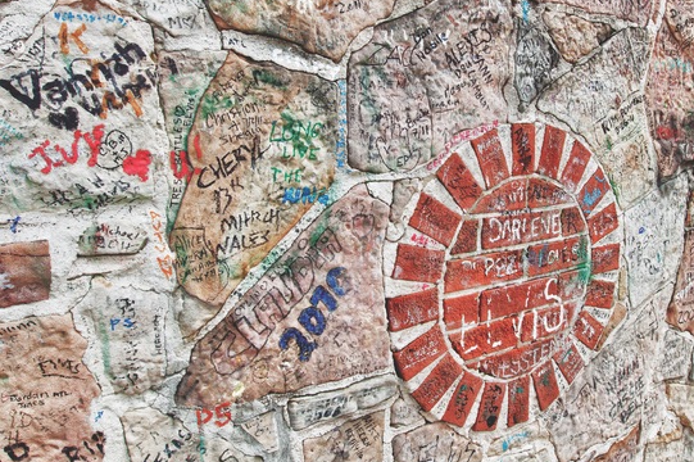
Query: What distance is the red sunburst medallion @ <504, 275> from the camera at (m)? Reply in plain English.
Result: Looking through the camera, the red sunburst medallion @ <504, 275> is about 1.85 meters away.
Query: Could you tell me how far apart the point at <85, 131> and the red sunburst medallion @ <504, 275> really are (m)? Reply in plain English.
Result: The distance from the point at <85, 131> to the red sunburst medallion @ <504, 275> is 1.02 meters.
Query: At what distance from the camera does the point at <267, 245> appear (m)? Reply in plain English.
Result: The photo places the point at <267, 245> at a depth of 1.48 meters.
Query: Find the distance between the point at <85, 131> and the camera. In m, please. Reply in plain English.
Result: The point at <85, 131> has a depth from the camera of 1.28 meters.
